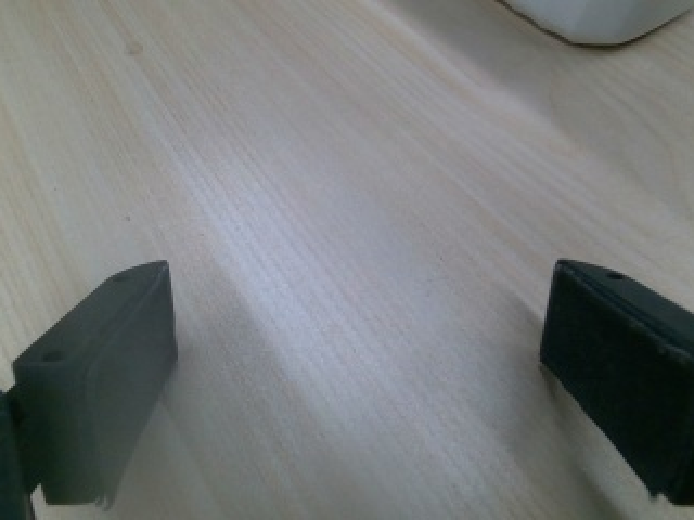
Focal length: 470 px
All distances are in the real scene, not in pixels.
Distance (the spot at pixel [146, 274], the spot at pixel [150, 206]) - 1.7 in
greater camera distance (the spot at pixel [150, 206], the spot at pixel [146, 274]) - the spot at pixel [150, 206]
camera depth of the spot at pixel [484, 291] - 4.4 in
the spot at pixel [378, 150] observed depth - 5.2 in
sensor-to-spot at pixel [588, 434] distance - 3.8 in
